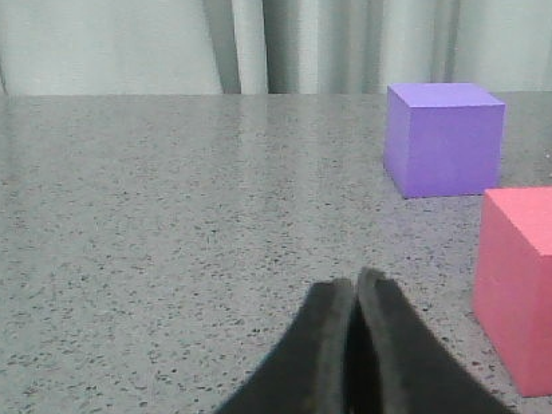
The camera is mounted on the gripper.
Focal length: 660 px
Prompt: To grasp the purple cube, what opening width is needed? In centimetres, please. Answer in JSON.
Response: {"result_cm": 7.7}

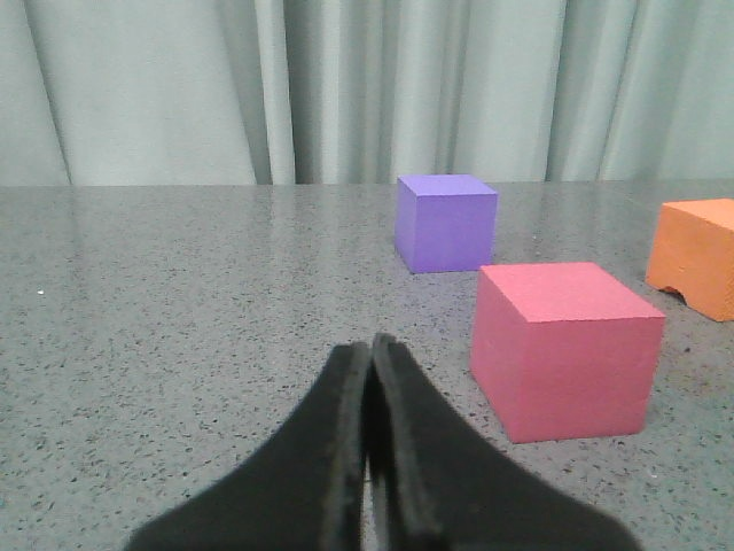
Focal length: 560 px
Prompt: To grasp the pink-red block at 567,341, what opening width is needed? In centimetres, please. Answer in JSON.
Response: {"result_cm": 8.4}

